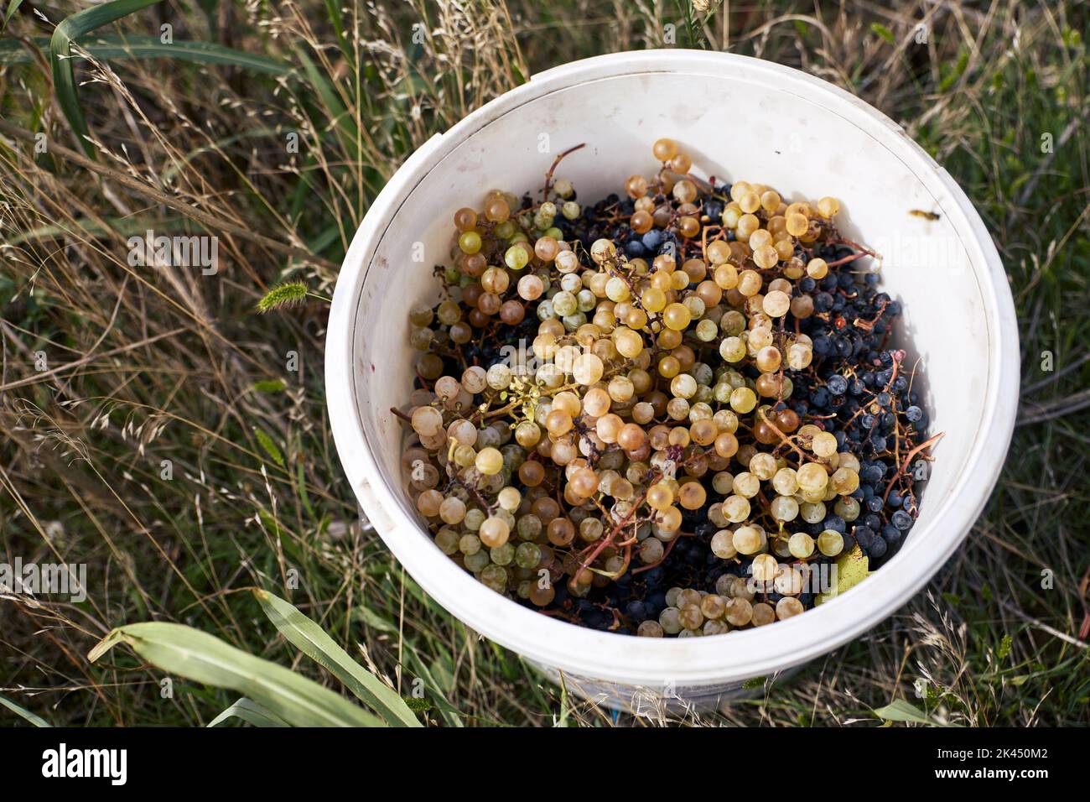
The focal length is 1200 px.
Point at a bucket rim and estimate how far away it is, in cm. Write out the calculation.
Location: (712, 649)
Edges: (352, 480), (1017, 349)
Size in the image = √((1017 − 352)² + (480 − 349)²) = 678 px
Actual size ≈ 29.7 cm
Distance = focal length × actual size ÷ size in the image = 1200 × 29.7 ÷ 678 = 52.6 cm
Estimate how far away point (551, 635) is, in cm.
50.4
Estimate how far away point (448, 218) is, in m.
0.632
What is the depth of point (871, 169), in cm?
60.9
